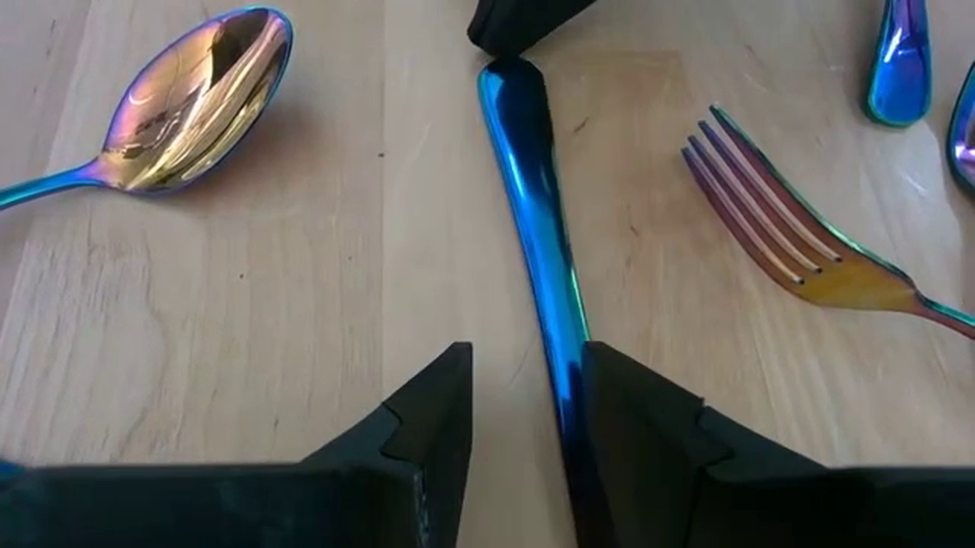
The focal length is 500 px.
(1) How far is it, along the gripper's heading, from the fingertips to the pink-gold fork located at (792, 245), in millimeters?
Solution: 17mm from the fingertips.
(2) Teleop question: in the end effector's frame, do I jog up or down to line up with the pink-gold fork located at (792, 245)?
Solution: Go up.
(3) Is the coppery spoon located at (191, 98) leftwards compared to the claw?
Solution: Yes
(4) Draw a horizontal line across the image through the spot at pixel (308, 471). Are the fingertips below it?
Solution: No.
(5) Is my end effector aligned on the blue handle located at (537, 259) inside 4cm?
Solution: Yes
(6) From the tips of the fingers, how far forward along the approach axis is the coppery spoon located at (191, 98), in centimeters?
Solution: That'd be 3.6cm.
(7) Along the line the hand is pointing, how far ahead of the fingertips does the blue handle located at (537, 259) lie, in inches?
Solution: Roughly 0.9in ahead of the tips.
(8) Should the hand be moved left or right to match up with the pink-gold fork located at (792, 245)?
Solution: Hmm, right.
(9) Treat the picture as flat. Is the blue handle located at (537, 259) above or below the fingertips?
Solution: In the picture, the blue handle located at (537, 259) is above the fingertips.
